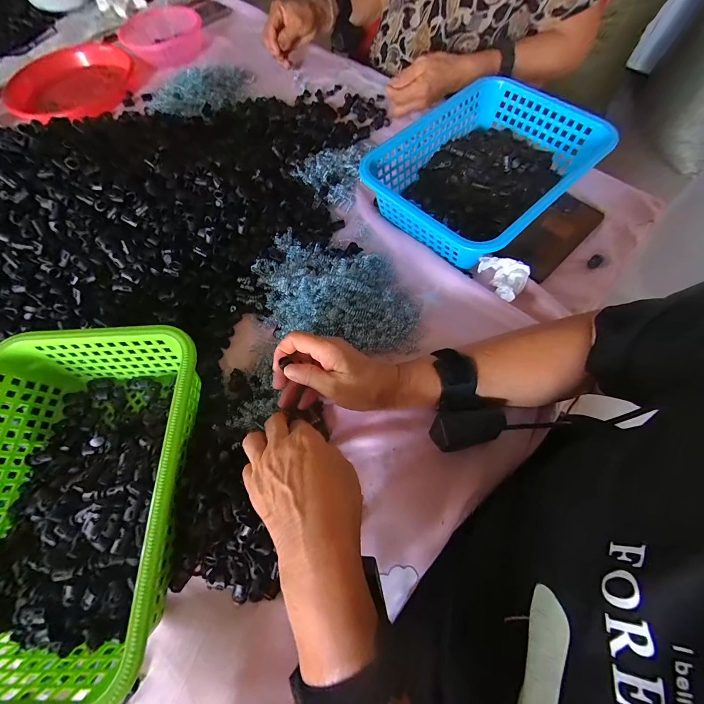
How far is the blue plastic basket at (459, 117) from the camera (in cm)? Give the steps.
Edges: (408, 235), (559, 99)
Physical size ≈ 28.6 cm
Size in the image = sqrt((559 - 408)^2 + (235 - 99)^2) = 203 px
Focal length ≈ 320 px
Depth = focal length * physical size / size in the image = 320 * 28.6 / 203 = 45.1 cm
